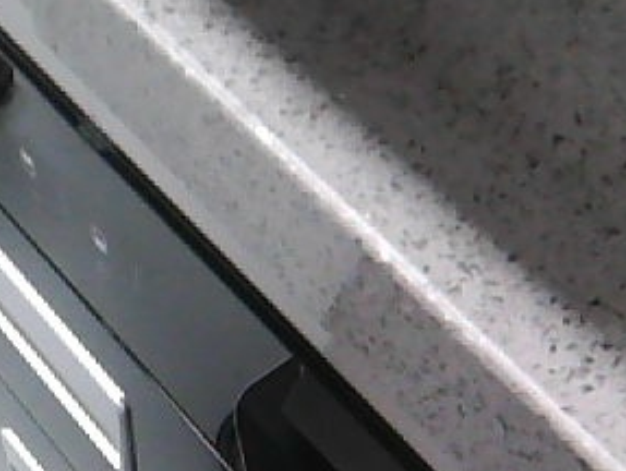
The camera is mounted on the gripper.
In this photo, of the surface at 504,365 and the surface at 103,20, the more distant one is the surface at 103,20.
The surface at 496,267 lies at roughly 0.215m from the camera.
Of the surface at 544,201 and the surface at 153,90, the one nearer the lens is the surface at 544,201.
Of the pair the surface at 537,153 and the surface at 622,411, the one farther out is the surface at 537,153.
